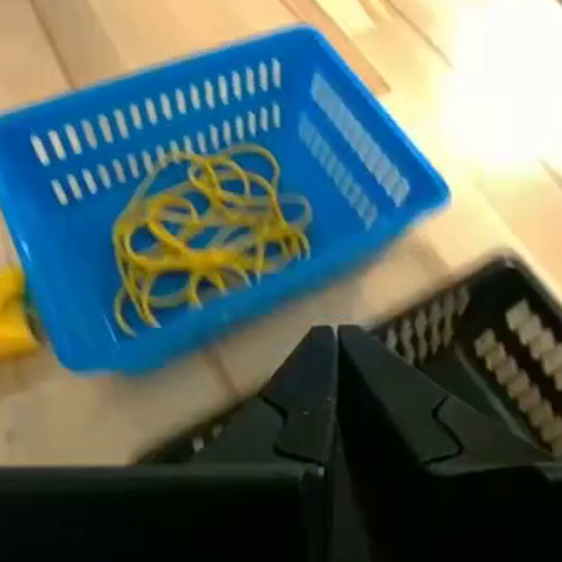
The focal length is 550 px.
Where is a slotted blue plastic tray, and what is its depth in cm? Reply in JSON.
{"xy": [270, 91], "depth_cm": 26.5}
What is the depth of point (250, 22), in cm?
33.6
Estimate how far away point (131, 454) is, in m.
0.206
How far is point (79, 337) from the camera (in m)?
0.178
